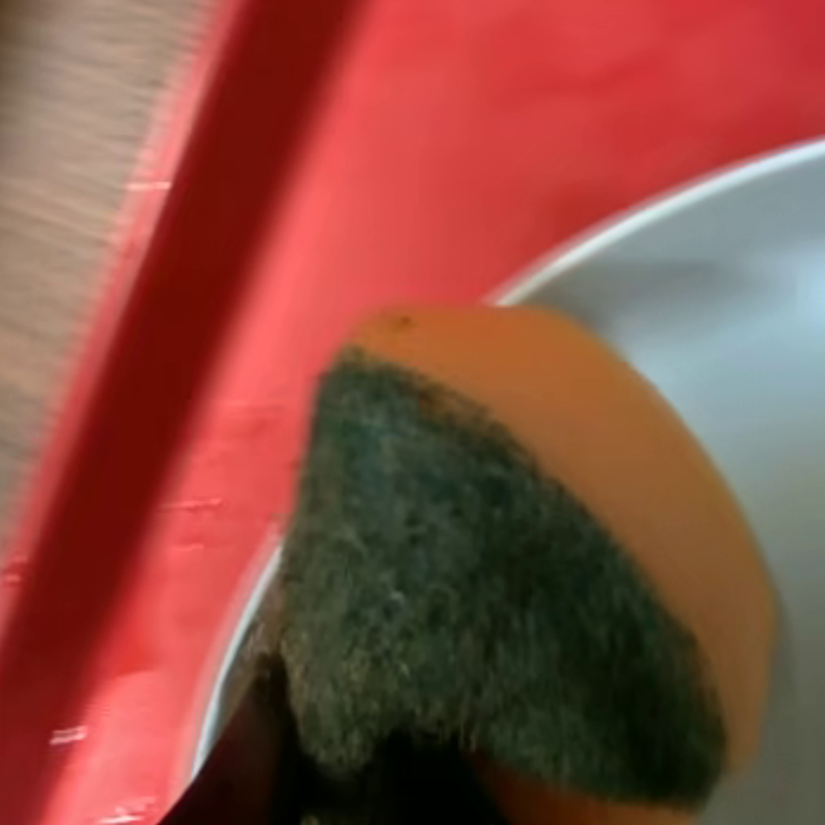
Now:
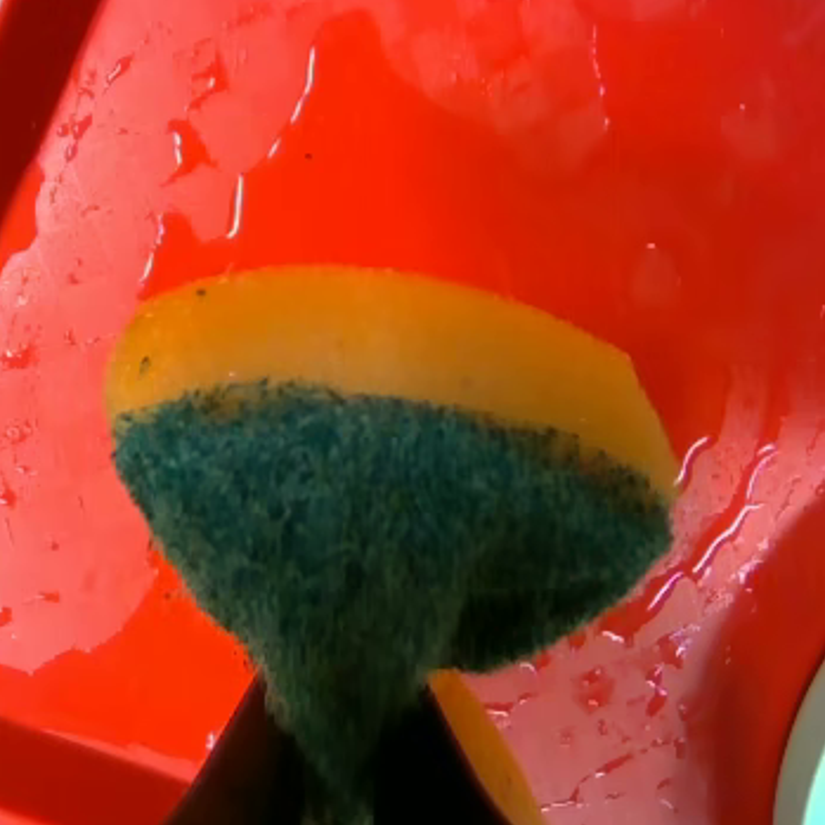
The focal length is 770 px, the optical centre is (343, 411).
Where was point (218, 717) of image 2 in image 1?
out of view
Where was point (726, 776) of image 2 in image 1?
out of view
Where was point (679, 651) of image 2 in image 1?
out of view
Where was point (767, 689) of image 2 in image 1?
out of view
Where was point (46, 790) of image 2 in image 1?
out of view
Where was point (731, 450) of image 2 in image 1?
out of view
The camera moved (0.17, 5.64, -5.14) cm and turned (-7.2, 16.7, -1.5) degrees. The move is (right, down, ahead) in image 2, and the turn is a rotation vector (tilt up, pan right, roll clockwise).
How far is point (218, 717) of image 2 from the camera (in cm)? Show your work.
Match in image 1: out of view, so can't triangulate
Depth ≈ 17.6 cm
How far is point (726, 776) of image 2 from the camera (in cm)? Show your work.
Match in image 1: out of view, so can't triangulate
Depth ≈ 19.5 cm
